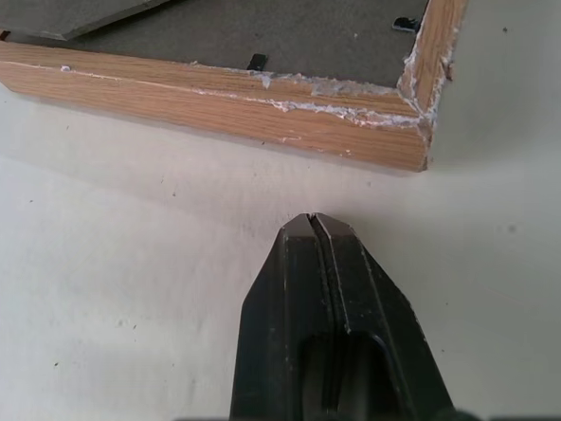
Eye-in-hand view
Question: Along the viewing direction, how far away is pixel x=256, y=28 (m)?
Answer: 0.107 metres.

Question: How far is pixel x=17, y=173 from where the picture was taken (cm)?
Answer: Roughly 14.6 centimetres.

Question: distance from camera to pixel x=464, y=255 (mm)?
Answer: 92 millimetres from the camera.

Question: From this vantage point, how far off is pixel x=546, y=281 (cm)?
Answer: Depth: 8.7 centimetres.

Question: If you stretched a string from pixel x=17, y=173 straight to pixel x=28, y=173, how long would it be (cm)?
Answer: About 0.6 centimetres apart.

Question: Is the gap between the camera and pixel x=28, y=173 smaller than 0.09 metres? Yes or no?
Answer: no

